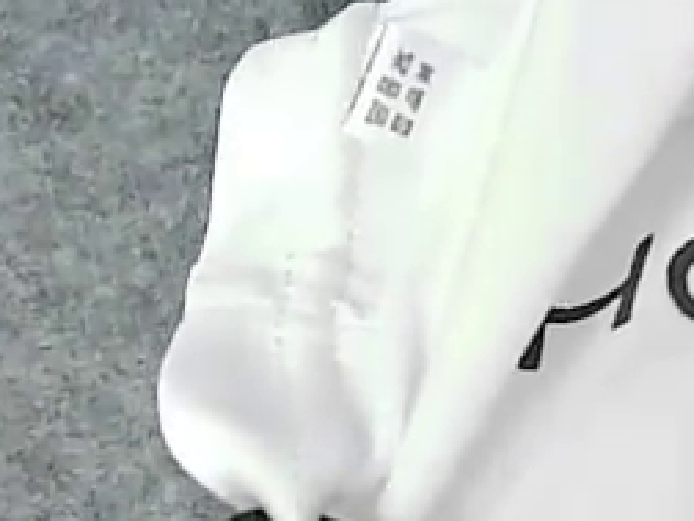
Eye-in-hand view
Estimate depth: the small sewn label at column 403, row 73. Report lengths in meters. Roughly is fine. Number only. 0.17
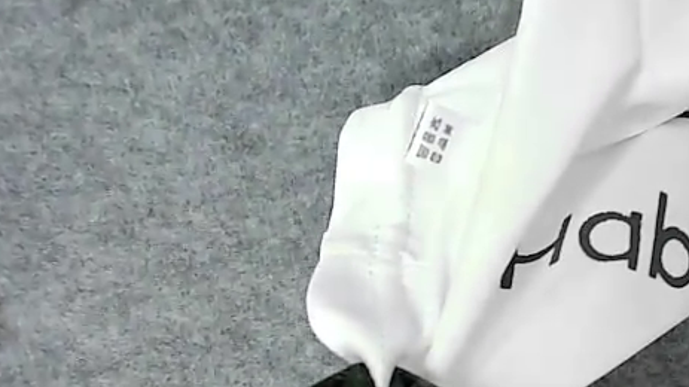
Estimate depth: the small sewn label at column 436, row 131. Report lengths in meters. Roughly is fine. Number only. 0.17
